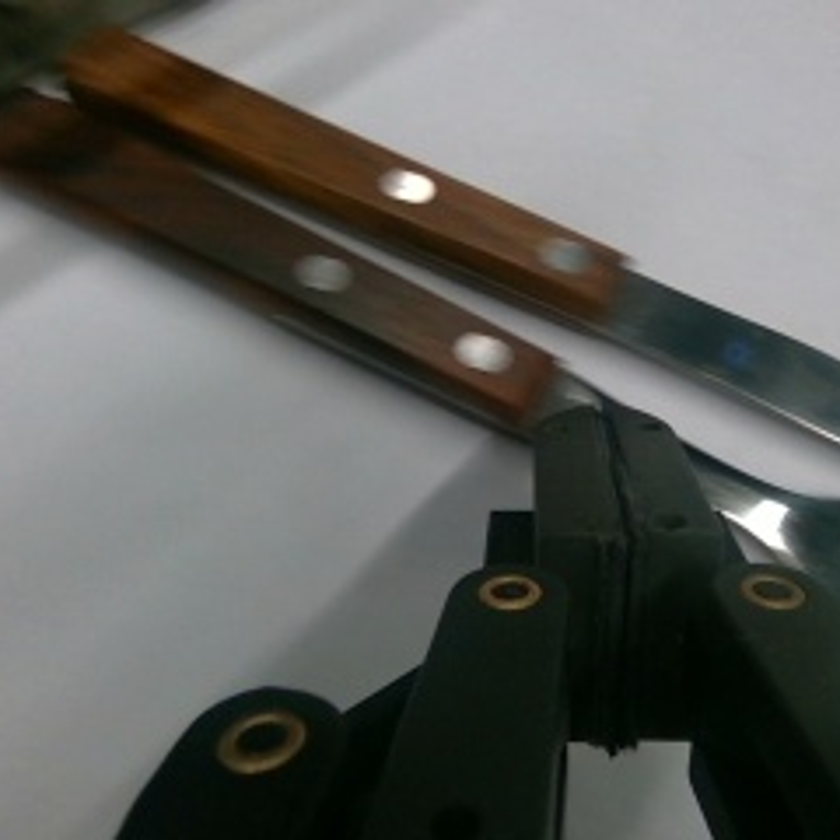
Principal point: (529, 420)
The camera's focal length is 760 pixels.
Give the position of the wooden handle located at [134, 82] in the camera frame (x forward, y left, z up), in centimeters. [12.3, 6.4, 5.5]
